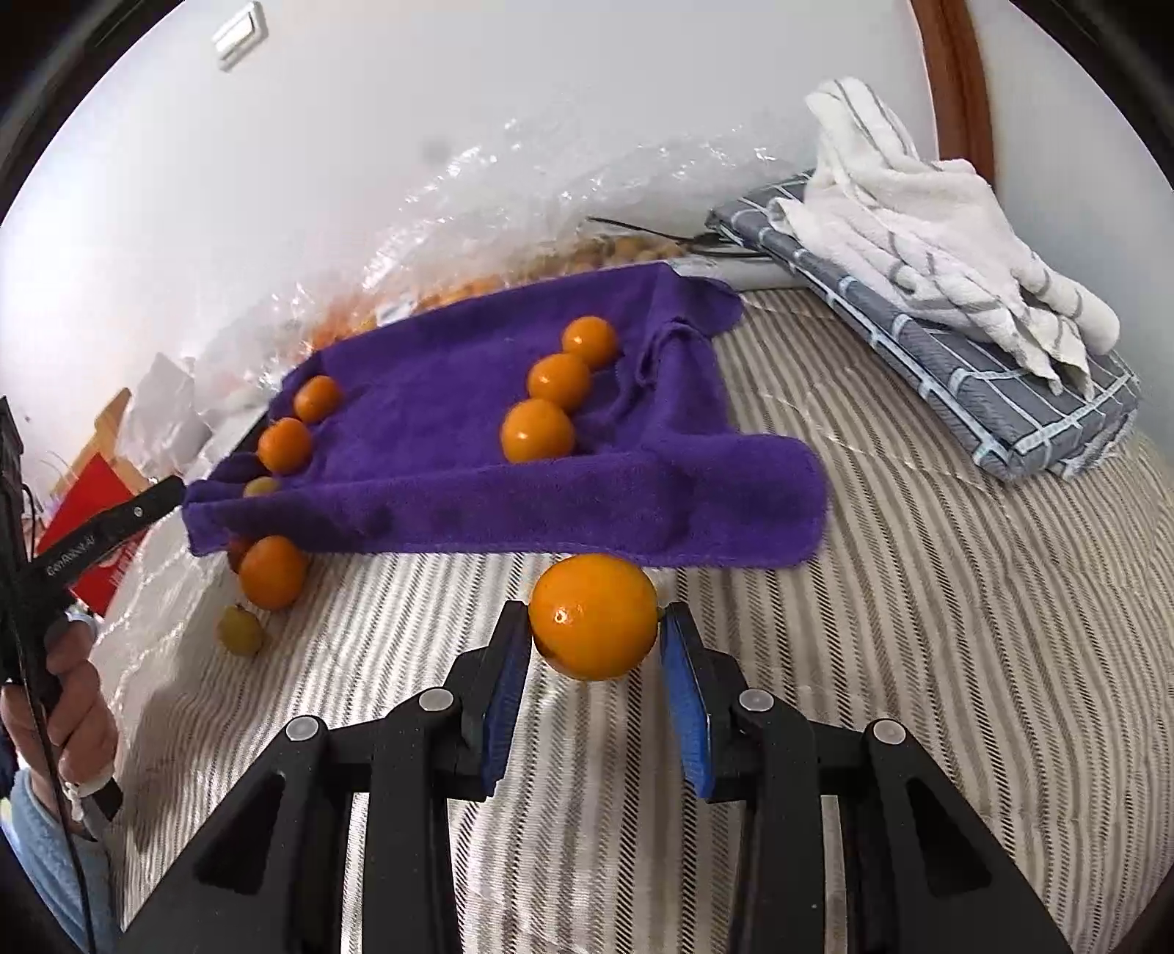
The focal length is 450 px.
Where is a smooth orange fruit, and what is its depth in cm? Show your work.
Location: (593, 607)
Edges: (529, 617), (657, 617)
Size in the image = 657 − 529 = 128 px
Actual size ≈ 3.2 cm
Distance from the camera = focal length × actual size / size in the image = 450 × 3.2 / 128 = 11.2 cm
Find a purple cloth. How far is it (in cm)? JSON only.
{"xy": [417, 412], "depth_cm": 27.4}
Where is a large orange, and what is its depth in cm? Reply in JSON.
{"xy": [275, 568], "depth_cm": 17.8}
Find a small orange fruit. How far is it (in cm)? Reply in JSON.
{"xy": [560, 379], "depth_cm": 21.1}
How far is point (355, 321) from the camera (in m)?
0.40
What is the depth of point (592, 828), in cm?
10.0
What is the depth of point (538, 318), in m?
0.30
